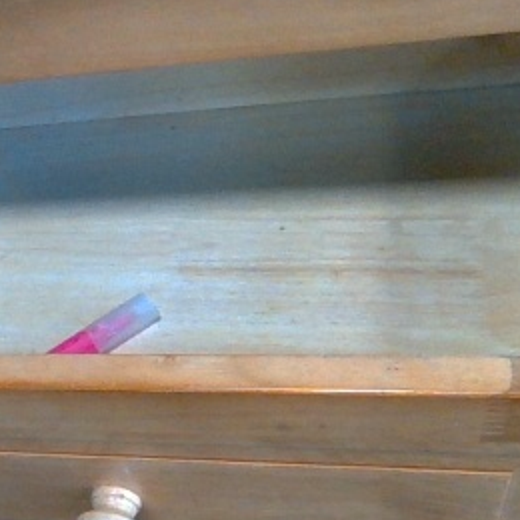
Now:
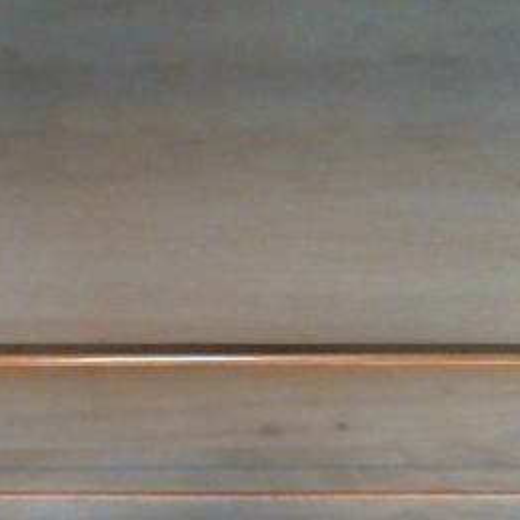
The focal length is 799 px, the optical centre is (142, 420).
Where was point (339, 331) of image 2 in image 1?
[323, 43]
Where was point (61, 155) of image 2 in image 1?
out of view
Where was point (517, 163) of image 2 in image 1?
out of view
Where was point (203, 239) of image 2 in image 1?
[268, 6]
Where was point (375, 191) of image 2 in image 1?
out of view
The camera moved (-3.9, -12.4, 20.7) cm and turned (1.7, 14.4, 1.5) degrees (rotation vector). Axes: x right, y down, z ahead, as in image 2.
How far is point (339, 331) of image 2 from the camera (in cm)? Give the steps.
Same point in image 1: (323, 43)
Lens distortion: small
Corrected for the turn = (323, 43) rotated by (-1.7, -14.4, -1.5) degrees = (109, 78)
Disparity in y = 78 - 331 = -253 px
Pixels from centre = 78 - 420 = -342 px
Depth = (focal length * move down - pixels from centre * move ahead) / disparity = (799 * (-12.4) - (-342) * 20.7) / (-253) = (-9907.6 - (-7079.4)) / (-253) = -2828.2 / (-253) = 11.2 cm
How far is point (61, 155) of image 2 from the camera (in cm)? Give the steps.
Same point in image 1: out of view, so can't triangulate
Depth: about 8.4 cm
